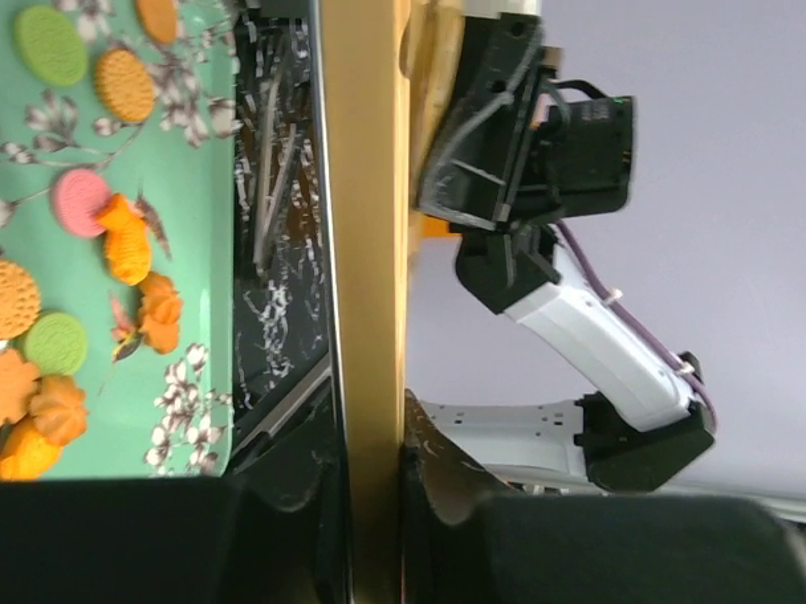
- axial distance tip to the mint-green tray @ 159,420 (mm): 131
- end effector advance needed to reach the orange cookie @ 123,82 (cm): 28.3
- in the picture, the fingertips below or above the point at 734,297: below
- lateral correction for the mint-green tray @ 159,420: left
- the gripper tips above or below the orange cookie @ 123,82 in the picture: below
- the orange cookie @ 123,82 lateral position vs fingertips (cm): 18.5 left
